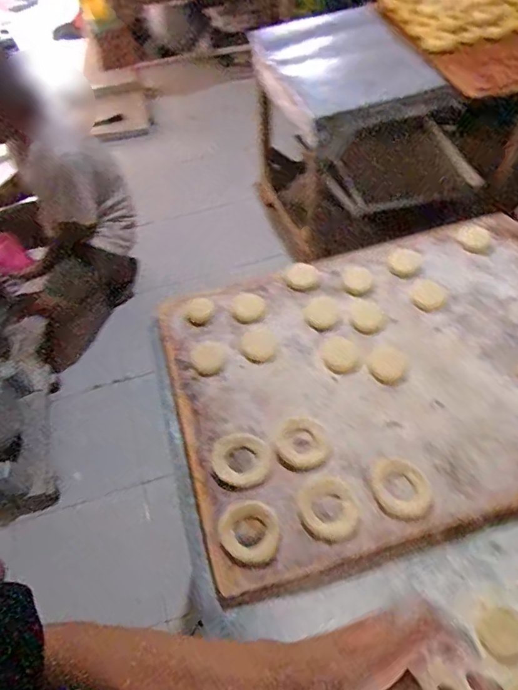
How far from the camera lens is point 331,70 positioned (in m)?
1.754

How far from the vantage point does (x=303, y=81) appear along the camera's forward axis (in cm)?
179.4

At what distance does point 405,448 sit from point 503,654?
0.737ft

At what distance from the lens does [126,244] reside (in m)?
1.936

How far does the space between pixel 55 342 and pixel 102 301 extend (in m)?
0.274

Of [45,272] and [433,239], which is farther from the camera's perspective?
[45,272]

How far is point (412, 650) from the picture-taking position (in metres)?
0.339

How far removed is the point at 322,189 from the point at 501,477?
4.959 ft

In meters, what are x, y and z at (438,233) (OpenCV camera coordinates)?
(0.292, -0.181, 0.794)

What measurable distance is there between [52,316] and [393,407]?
1.499 m

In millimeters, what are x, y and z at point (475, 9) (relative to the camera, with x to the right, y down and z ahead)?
(669, -1042, 1513)

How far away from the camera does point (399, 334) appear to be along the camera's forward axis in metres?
0.691

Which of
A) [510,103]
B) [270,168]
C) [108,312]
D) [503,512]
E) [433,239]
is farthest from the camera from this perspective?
[270,168]

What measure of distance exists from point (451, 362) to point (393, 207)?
142.5 cm

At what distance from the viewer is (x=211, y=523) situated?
0.564m

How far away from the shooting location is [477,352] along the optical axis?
2.206 ft

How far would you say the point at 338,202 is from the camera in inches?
76.24

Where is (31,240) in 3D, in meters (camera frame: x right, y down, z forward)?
(-0.925, -0.424, 1.988)

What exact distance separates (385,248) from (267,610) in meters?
0.539

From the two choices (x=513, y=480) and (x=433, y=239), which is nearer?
(x=513, y=480)

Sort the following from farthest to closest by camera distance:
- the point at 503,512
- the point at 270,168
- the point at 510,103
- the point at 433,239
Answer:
1. the point at 270,168
2. the point at 510,103
3. the point at 433,239
4. the point at 503,512

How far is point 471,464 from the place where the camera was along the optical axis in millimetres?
581

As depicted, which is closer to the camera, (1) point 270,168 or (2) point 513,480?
(2) point 513,480
